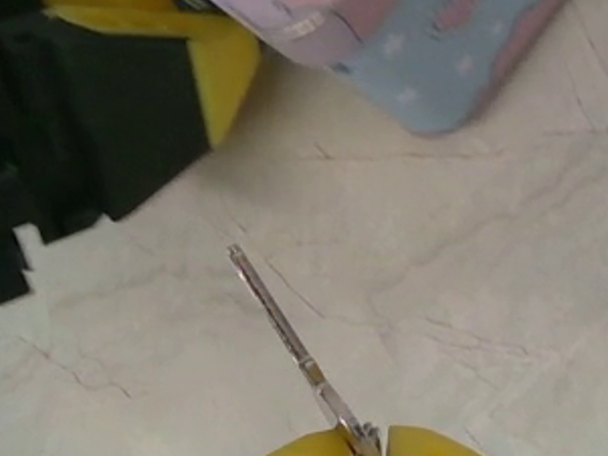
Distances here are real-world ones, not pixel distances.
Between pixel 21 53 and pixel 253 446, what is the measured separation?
0.137 meters

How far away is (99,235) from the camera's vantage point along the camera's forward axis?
0.318 m

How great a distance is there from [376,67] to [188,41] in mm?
62

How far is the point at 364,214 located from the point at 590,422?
0.089 metres

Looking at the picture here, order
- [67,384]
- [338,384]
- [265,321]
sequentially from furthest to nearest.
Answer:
1. [67,384]
2. [265,321]
3. [338,384]

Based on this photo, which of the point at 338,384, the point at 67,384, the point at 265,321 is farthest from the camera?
the point at 67,384

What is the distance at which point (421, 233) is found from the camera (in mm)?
231

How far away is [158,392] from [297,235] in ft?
0.255

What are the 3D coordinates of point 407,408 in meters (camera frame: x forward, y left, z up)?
(0.225, -0.029, -0.051)

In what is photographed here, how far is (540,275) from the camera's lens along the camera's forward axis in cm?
20.7

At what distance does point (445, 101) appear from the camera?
20.4cm

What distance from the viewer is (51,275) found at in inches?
13.08

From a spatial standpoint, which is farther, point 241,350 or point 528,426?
point 241,350

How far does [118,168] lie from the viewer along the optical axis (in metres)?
0.222

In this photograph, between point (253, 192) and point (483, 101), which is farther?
point (253, 192)

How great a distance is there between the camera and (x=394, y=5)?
169 millimetres

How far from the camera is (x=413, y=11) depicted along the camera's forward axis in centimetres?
17.4

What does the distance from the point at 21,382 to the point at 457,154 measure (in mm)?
207

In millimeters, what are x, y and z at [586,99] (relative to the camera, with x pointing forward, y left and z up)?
(207, -76, 34)

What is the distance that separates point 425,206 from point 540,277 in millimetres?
41

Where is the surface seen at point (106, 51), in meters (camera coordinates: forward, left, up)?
(0.203, 0.050, 0.045)

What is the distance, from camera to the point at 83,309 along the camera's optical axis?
316mm

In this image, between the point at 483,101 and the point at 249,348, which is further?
the point at 249,348
